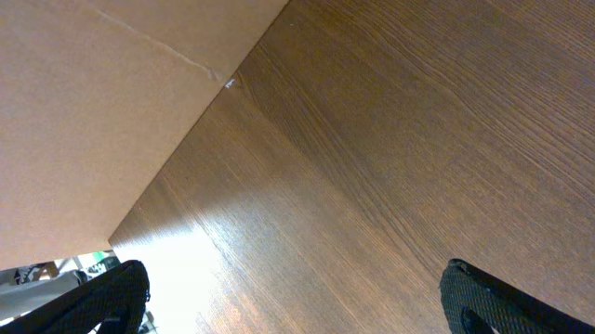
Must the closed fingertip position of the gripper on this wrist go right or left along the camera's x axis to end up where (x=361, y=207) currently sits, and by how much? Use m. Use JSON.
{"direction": "right", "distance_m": 0.080}

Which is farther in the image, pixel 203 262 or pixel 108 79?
pixel 203 262

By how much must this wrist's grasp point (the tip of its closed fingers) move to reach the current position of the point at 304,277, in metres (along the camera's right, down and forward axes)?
(0.009, 0.116, 0.314)

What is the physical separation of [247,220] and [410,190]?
0.764 ft

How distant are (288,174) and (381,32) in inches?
8.86

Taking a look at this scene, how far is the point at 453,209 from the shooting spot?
0.344 m

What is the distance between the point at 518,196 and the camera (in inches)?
12.61

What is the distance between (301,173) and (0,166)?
34.2 centimetres

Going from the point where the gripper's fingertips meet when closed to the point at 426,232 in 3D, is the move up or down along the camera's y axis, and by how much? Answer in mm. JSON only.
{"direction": "down", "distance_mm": 42}

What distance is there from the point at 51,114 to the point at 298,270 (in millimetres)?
345

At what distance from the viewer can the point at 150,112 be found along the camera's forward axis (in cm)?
41.6

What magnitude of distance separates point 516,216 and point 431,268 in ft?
0.347

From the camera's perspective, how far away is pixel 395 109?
376mm

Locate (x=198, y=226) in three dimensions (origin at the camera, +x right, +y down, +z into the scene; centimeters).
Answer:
(-16.1, 9.5, 48.5)

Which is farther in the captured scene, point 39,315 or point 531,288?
point 531,288

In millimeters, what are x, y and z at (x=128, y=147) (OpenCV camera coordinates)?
(-247, -29, 436)

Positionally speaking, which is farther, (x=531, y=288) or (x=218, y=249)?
(x=218, y=249)

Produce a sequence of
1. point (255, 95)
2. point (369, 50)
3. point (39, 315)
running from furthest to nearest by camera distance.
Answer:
point (255, 95) → point (369, 50) → point (39, 315)

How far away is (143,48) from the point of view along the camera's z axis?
1.124 ft

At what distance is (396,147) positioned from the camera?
0.372 m

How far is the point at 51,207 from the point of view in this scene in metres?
0.416

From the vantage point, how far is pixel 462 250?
33.8cm

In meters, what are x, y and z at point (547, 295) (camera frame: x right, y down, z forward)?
(0.254, 0.131, 0.306)

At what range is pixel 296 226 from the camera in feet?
1.372

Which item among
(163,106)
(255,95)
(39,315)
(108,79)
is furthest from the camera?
(255,95)

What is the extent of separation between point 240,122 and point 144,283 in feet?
1.268

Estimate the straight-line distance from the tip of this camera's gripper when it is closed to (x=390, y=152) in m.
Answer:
0.307
